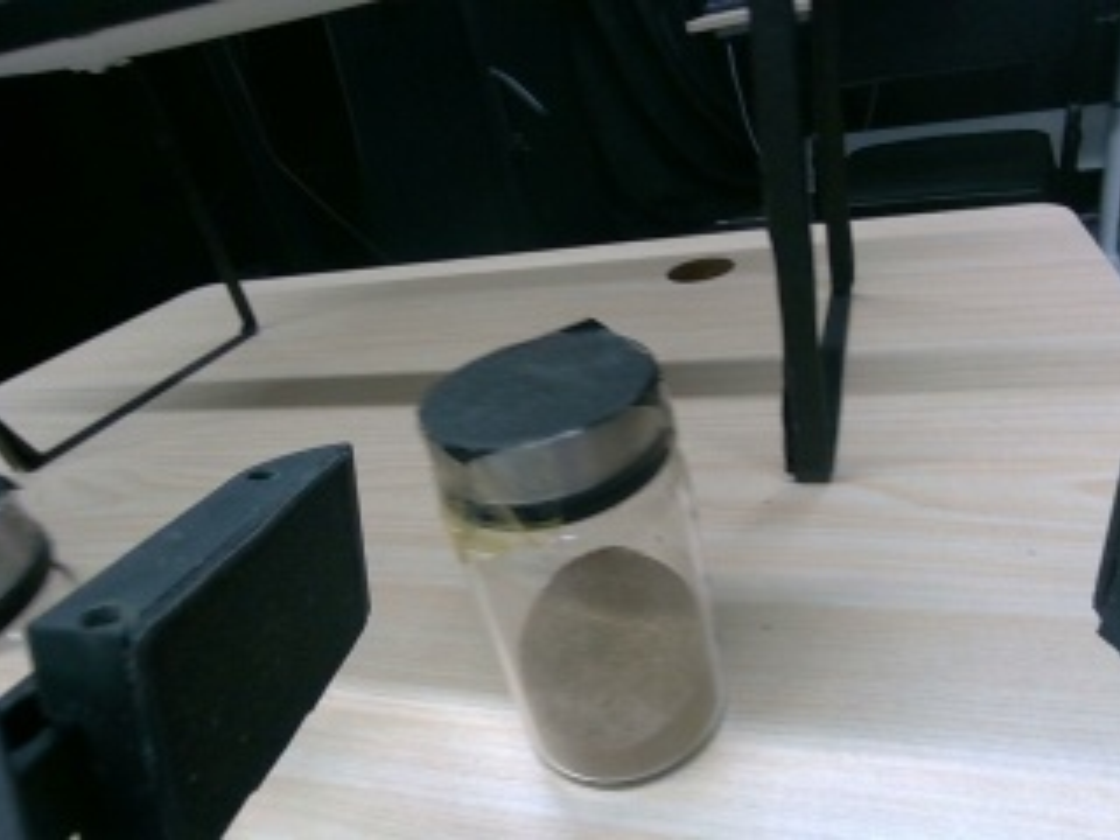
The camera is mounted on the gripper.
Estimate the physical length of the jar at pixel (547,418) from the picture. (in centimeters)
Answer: My estimate is 11.4 cm.
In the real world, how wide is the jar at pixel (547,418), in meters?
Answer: About 0.052 m across.
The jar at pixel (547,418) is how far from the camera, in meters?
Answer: Somewhere near 0.154 m.
